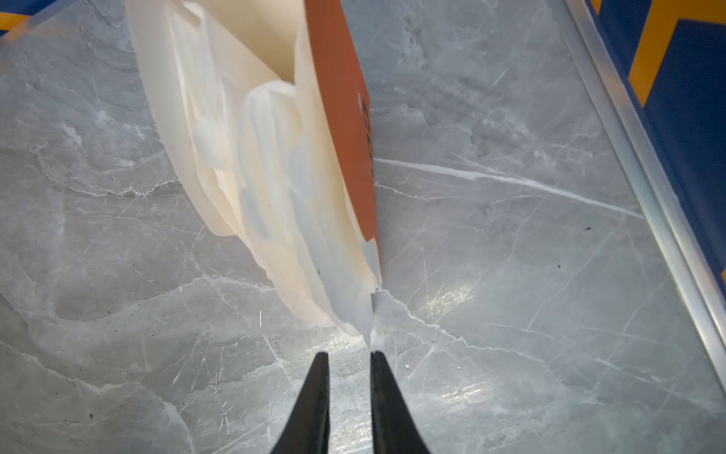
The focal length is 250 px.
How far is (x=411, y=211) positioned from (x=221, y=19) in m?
0.146

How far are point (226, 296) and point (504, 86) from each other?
25.5cm

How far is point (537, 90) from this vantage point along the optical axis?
0.179 meters

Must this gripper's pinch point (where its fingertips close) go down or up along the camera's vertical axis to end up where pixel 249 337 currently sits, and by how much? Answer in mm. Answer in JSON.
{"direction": "down", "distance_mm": 36}

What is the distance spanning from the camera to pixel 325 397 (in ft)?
0.246

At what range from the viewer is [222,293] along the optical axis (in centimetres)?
20.3

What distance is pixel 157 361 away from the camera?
20.8cm

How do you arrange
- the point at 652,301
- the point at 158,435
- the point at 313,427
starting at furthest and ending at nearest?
1. the point at 158,435
2. the point at 652,301
3. the point at 313,427

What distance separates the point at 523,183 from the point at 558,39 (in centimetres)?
9.7

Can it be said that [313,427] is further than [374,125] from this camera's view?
No

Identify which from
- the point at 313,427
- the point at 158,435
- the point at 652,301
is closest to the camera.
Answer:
the point at 313,427

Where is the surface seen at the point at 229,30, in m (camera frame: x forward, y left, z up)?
(0.078, 0.038, 0.054)

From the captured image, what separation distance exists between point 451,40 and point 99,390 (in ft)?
1.263

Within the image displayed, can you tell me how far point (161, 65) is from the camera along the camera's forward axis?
3.05 inches

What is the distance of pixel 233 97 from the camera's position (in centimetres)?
7.9

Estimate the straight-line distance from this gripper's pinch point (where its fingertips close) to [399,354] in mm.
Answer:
108

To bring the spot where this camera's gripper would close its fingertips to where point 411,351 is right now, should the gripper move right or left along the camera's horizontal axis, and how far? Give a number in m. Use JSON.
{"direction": "right", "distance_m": 0.043}

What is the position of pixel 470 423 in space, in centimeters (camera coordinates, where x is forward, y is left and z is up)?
(18.2, -8.3, -13.7)

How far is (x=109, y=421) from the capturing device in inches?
8.37

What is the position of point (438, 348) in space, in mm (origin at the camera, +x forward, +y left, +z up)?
(185, -61, -87)

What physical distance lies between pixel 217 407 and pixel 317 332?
0.101 metres

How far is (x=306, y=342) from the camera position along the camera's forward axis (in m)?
0.195

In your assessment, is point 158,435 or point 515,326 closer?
point 515,326

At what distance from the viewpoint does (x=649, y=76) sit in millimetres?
200

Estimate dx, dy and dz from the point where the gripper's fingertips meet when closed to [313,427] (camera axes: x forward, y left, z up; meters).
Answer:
(-0.032, 0.009, 0.003)

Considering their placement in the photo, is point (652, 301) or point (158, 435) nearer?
point (652, 301)

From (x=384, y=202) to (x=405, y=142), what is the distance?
0.044 metres
